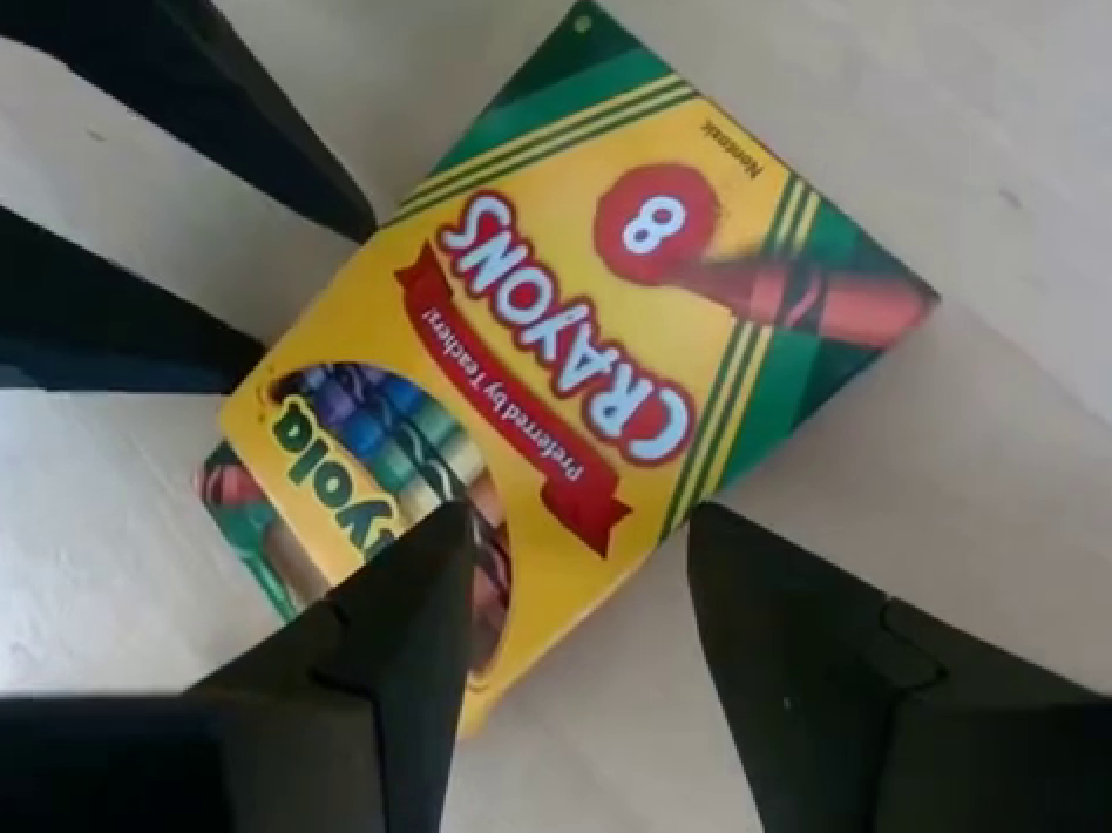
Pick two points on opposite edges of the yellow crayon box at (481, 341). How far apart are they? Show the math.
Real span ≈ 6.6 cm
Edges: (369, 242), (682, 518)
Span in pixels = √((682 − 369)² + (518 − 242)²) = 417 px
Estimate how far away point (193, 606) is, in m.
0.16
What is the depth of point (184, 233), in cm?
15.7
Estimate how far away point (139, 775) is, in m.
0.04
